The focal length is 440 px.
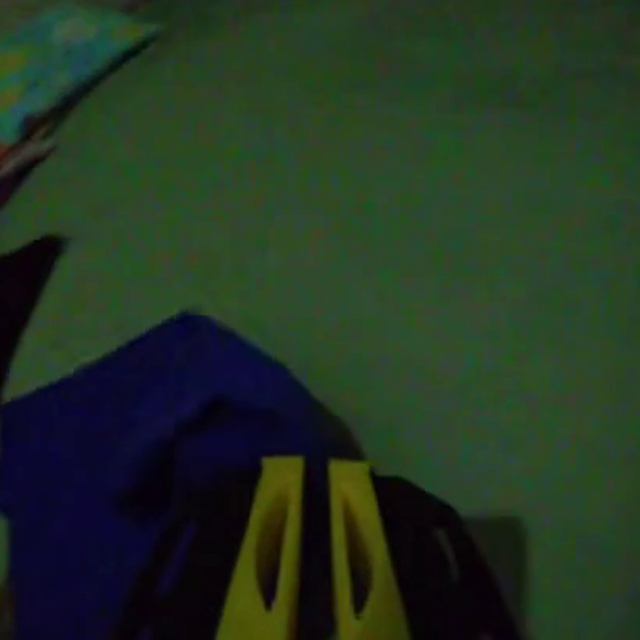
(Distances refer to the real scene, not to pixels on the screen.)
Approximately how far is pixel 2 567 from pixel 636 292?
75.6 cm

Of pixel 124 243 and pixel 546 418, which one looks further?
pixel 124 243

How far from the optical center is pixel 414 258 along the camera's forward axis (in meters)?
0.441

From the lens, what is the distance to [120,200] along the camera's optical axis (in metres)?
0.697

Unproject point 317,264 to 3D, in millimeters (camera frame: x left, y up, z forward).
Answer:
(2, 59, 472)

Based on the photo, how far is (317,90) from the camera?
706mm

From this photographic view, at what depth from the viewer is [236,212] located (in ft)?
1.861

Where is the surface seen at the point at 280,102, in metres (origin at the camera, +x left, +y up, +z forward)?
(0.064, 0.362, 0.716)

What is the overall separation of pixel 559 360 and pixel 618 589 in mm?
187

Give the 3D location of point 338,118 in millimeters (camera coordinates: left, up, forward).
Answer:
(-24, 294, 633)

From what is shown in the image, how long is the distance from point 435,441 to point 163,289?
0.366 metres

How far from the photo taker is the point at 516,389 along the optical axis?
334 mm

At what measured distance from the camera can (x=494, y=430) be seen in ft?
1.050

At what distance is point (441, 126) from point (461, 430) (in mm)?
414

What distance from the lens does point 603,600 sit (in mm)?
222

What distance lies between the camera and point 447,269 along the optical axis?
16.65 inches

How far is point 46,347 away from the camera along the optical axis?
547 mm

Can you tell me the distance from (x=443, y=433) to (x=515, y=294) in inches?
5.93

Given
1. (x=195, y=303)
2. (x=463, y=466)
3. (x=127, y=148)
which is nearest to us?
(x=463, y=466)

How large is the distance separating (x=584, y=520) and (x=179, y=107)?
3.074 ft

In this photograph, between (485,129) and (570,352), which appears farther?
(485,129)

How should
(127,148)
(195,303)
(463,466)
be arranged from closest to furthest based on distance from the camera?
(463,466) → (195,303) → (127,148)

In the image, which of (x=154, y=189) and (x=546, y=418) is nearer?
(x=546, y=418)
